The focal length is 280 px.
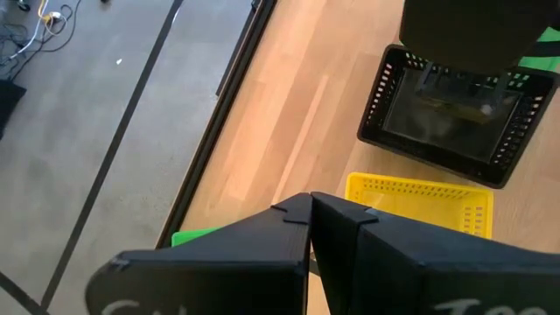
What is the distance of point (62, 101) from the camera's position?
1.918 metres

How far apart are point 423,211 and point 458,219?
42 mm

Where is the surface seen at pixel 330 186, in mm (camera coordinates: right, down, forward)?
(76, 43, 448)

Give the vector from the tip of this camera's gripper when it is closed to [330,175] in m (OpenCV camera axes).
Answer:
(0.067, 0.006, 0.342)

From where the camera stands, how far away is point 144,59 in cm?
176.7

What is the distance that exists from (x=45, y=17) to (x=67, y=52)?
0.486 m

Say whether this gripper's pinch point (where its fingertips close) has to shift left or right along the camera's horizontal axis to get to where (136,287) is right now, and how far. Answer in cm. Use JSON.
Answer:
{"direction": "left", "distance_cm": 2.8}

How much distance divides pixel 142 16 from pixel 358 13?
6.140 ft

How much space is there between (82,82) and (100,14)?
0.531 m

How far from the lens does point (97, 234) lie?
1573 mm

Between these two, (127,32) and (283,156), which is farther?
(127,32)

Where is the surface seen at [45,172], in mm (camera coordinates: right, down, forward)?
(-1527, 85, 1812)

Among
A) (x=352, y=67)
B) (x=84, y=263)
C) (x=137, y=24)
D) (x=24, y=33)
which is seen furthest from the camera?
(x=24, y=33)

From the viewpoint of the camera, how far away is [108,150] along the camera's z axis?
1689 millimetres

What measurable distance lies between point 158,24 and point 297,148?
1.776m

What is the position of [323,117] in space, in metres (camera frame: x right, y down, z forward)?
(0.069, -0.071, 0.477)

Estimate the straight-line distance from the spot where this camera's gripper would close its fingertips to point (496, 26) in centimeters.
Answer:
12.3

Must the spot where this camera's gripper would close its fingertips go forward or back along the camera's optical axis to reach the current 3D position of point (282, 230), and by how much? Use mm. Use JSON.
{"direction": "back", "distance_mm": 48}

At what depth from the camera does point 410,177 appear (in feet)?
1.348

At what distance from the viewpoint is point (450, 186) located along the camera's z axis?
327mm

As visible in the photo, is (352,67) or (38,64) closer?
(352,67)

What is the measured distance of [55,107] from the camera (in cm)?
192.8

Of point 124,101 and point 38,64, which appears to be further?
point 38,64

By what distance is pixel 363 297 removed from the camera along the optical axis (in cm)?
5.5

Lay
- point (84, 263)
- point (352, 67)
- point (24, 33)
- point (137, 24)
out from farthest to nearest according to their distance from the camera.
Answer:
1. point (24, 33)
2. point (137, 24)
3. point (84, 263)
4. point (352, 67)

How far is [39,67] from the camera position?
6.812ft

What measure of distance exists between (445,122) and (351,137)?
13.4 cm
